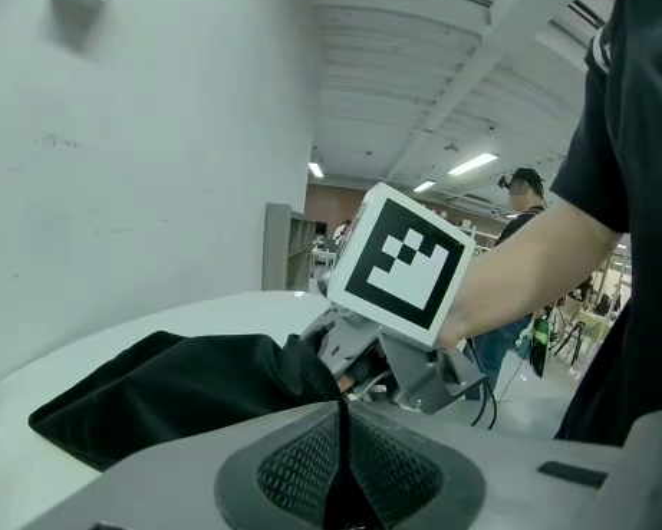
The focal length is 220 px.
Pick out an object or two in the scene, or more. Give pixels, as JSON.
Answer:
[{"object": "bag", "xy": [204, 381]}]

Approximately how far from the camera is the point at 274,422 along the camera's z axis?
0.240 feet

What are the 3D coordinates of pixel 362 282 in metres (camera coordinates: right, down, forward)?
(0.015, 0.008, 0.104)

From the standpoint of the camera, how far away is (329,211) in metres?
4.878

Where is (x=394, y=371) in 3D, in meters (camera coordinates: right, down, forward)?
(0.035, 0.058, 0.107)

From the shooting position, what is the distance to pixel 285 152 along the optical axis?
1.310 metres

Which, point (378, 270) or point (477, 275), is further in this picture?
point (477, 275)

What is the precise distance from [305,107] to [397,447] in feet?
6.530

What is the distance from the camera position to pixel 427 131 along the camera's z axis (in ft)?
9.404

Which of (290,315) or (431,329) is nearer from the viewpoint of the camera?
(431,329)

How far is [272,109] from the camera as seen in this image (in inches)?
38.71

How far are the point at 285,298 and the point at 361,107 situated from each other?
10.529 feet

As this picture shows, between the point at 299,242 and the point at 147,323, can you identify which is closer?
the point at 147,323

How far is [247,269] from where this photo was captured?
101.2 centimetres

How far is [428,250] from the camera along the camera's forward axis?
10.6 centimetres

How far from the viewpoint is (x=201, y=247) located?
2.104 feet

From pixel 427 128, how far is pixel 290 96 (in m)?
2.454

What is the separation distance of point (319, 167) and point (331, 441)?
549.9 cm
